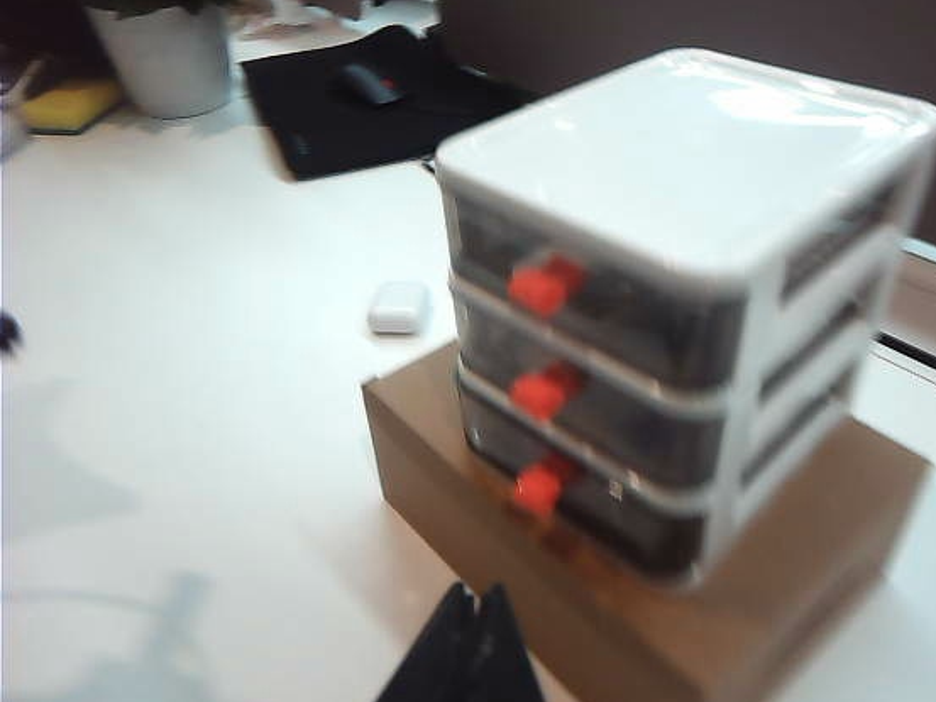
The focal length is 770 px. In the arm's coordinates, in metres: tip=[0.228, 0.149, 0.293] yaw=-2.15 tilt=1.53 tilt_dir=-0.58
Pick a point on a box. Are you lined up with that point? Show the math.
Box: at (652, 657)
Spot straight below the gripper: below the picture
Gap right in the picture ≈ 0.050 m
Gap up in the picture ≈ 0.113 m
Picture right, in the arm's axes = (cos(yaw), sin(yaw)) = (cos(-2.15), sin(-2.15)) = (-0.547, -0.837)
Picture up, in the arm's axes = (-sin(yaw), cos(yaw)) = (0.837, -0.547)
Move = gap right · picture right + gap up · picture up = 0.050 · (-0.547, -0.837) + 0.113 · (0.837, -0.547) = (0.067, -0.104) m
Goal = tip + move = (0.228, 0.149) + (0.067, -0.104) = (0.295, 0.045) m
Length of the move = √(0.067² + (-0.104)²) = 0.124 m
Lined up (within 0.02 m)? 0.124 ≥ 0.02, so no
